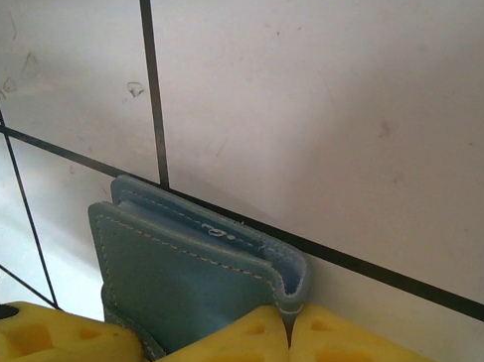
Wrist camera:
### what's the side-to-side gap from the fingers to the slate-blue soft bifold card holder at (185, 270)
Left by 2.7 centimeters.

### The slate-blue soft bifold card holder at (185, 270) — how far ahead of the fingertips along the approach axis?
1.3 centimeters.

